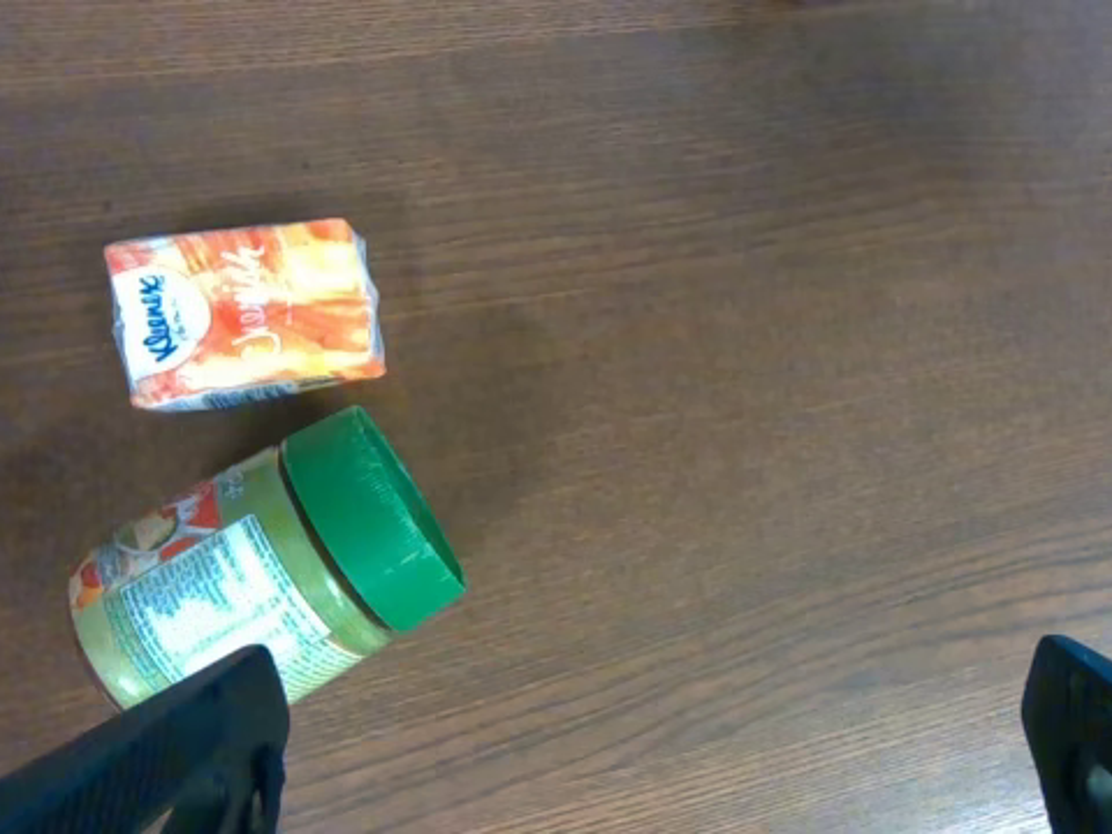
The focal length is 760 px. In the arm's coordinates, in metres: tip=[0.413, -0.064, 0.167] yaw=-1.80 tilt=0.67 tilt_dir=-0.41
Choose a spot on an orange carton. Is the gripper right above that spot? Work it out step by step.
Orange carton: pixel (242, 313)
Where the gripper would land: (582, 611)
Error right in the picture ≈ -0.113 m
Error up in the picture ≈ 0.092 m
Picture right, in the arm's axes = (cos(yaw), sin(yaw)) = (cos(-1.80), sin(-1.80)) = (-0.227, -0.974)
Picture up, in the arm's axes = (-sin(yaw), cos(yaw)) = (0.974, -0.227)
Move = error right · picture right + error up · picture up = -0.113 · (-0.227, -0.974) + 0.092 · (0.974, -0.227) = (0.115, 0.089) m
New position = tip + move = (0.413, -0.064) + (0.115, 0.089) = (0.528, 0.025) m
Distance to move = √(0.115² + 0.089²) = 0.145 m
Lined up (within 0.02 m)? 0.145 ≥ 0.02, so no
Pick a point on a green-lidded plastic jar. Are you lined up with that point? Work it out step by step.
Green-lidded plastic jar: pixel (265, 568)
Where the gripper would land: (582, 611)
Error right in the picture ≈ -0.083 m
Error up in the picture ≈ 0.013 m
Picture right, in the arm's axes = (cos(yaw), sin(yaw)) = (cos(-1.80), sin(-1.80)) = (-0.227, -0.974)
Picture up, in the arm's axes = (-sin(yaw), cos(yaw)) = (0.974, -0.227)
Move = error right · picture right + error up · picture up = -0.083 · (-0.227, -0.974) + 0.013 · (0.974, -0.227) = (0.032, 0.078) m
New position = tip + move = (0.413, -0.064) + (0.032, 0.078) = (0.445, 0.014) m
Distance to move = √(0.032² + 0.078²) = 0.084 m
Lined up (within 0.02 m)? 0.084 ≥ 0.02, so no
